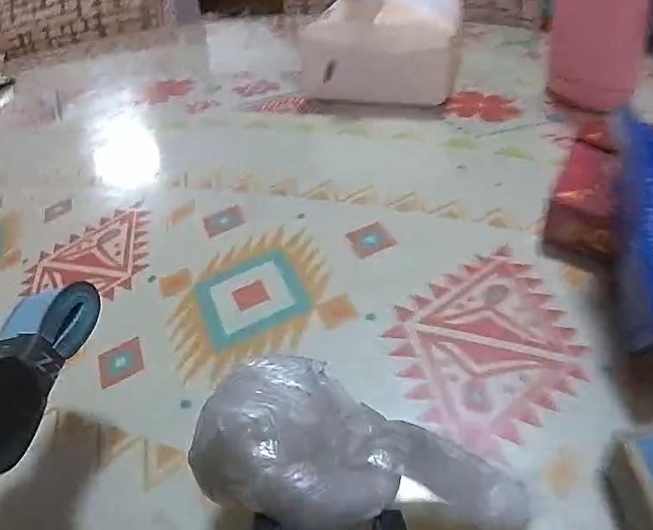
**What's the distance to the spot at pixel (431, 481) from the camera position?**
The spot at pixel (431, 481) appears at a camera distance of 120 mm.

**From the viewpoint of this shot, is the pink bottle located at (602, 4) under 100 mm away?**
no

**Compute the norm of the vector from the red box located at (580, 204) to the spot at pixel (354, 495).**
distance from the red box located at (580, 204) to the spot at pixel (354, 495) is roughly 161 mm

**Who's closer to the camera, the red box located at (580, 204) or the white tissue box located at (376, 48)?**
For the red box located at (580, 204) versus the white tissue box located at (376, 48), closer to the camera is the red box.

**Less than 1300 mm between the lens and the spot at pixel (253, 9)?**
no

**From where this photo was taken, how far away is the spot at pixel (218, 124)?**
From the viewpoint of this photo, the spot at pixel (218, 124) is 342 mm away.

